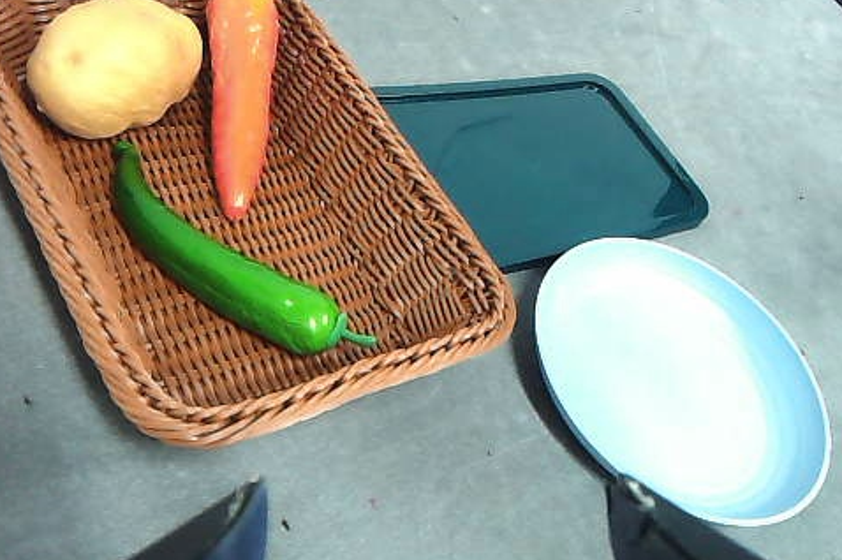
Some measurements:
### Sideways adjustment for the brown wicker basket at (351, 217)? I need it in metres.
left 0.050

### Sideways adjustment for the dark-green pepper at (284, 310)? I need it in metres.
left 0.072

### Estimate how far from the lens the brown wicker basket at (351, 217) is. I need it in metres.
0.445

### Give the along-axis distance from the fingertip plane to the dark-green pepper at (284, 310). I need it in metres.
0.236

